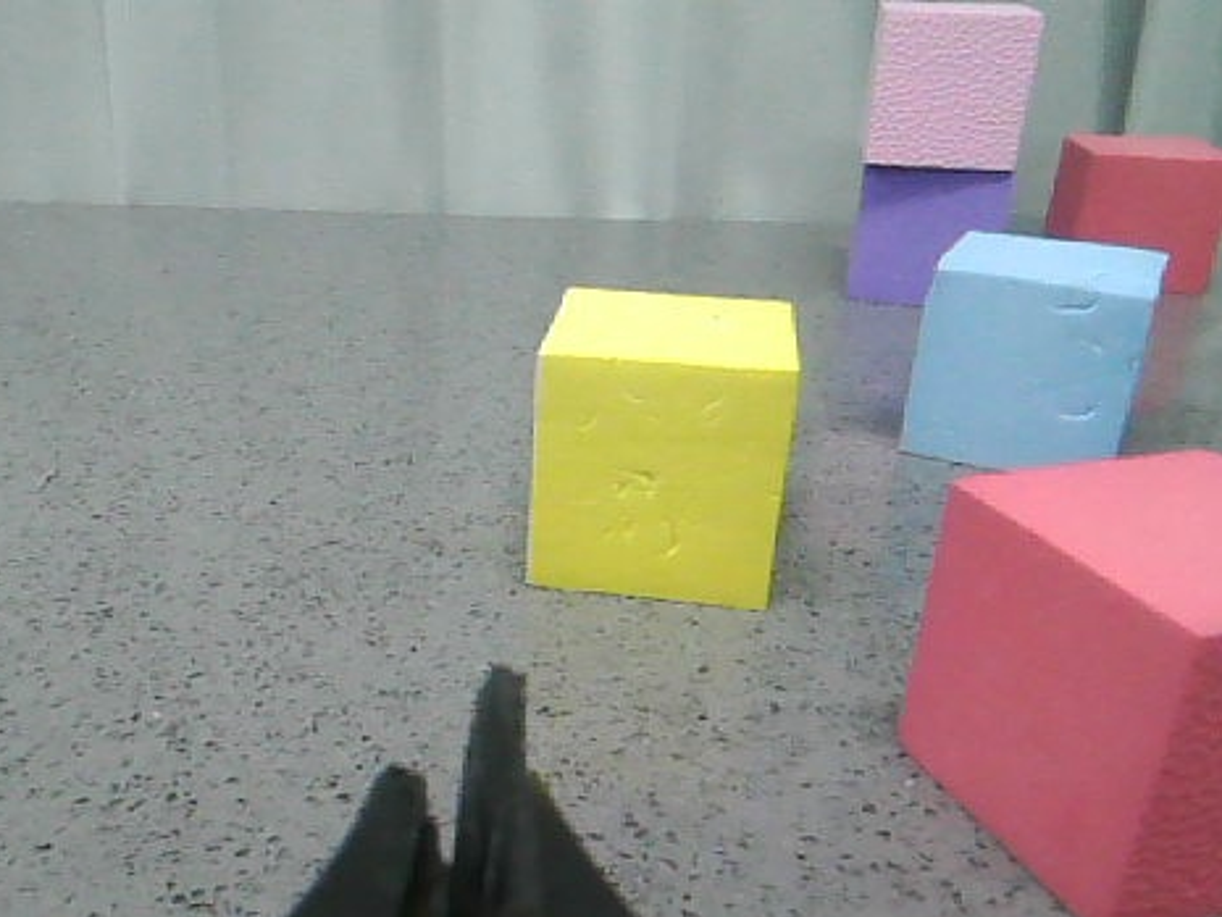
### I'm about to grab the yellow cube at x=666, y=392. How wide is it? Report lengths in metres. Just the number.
0.059

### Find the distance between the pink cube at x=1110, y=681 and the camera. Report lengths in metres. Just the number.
0.207

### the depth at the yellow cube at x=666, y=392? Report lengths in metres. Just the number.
0.298

